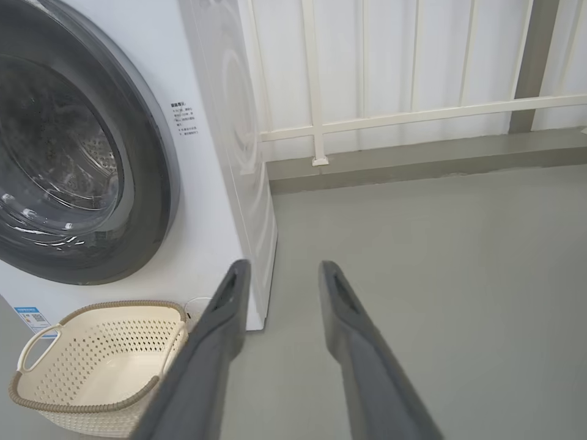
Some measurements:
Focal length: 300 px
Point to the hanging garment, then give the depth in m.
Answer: not in this picture
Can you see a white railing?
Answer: yes
